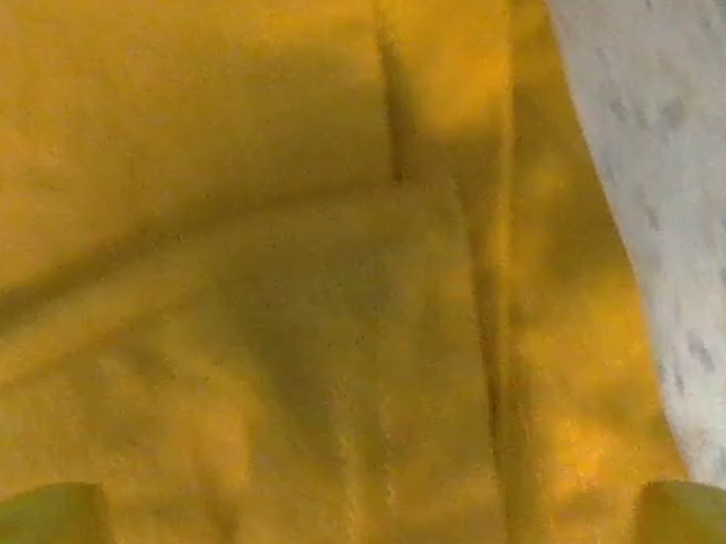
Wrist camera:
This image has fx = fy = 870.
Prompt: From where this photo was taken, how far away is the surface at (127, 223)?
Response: 13.1 centimeters

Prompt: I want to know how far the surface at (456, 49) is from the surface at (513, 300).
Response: 3.7 centimeters

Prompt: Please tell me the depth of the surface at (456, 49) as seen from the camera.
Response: 11.9 centimeters

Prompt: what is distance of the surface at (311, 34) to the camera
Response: 11.9 centimeters

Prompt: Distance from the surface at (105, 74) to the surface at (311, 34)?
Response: 3.2 centimeters

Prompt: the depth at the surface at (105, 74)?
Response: 12.7 centimeters

